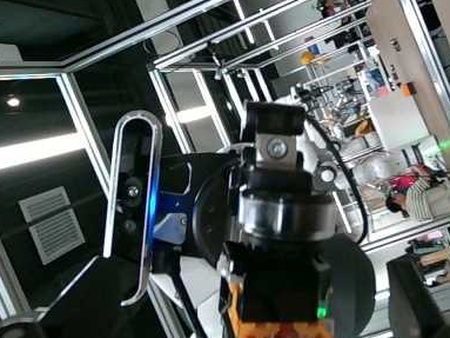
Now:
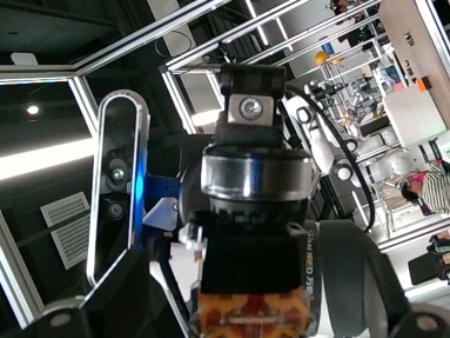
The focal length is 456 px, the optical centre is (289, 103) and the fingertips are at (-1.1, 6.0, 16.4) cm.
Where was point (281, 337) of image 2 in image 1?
out of view
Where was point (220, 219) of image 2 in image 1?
[254, 254]
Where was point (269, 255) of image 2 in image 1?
[298, 288]
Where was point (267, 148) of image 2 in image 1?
[297, 193]
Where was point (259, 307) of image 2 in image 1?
[289, 334]
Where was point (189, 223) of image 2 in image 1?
[224, 255]
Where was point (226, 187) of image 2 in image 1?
[262, 227]
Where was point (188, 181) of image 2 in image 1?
[201, 200]
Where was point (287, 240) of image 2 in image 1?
[315, 275]
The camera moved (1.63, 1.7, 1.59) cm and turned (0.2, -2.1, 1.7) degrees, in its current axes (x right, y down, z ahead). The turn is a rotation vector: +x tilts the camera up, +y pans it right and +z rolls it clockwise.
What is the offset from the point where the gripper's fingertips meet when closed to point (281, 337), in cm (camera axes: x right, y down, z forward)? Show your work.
In image 1: out of view, so can't triangulate
Depth by eye: about 14.8 cm
Right of the camera = (x - centre x) * depth / focal length = (281 - 289) * 14.8 / 456 = -0.3 cm
Down from the camera = (y - centre y) * depth / focal length = (337 - 103) * 14.8 / 456 = 7.6 cm
From the fingertips = (right, down, depth) - fingertips = (-0.3, 7.6, 14.8) - (-1.1, 6.0, 16.4) = (0.8, 1.6, -1.6) cm
Would closing now pinch that exact spot? maybe
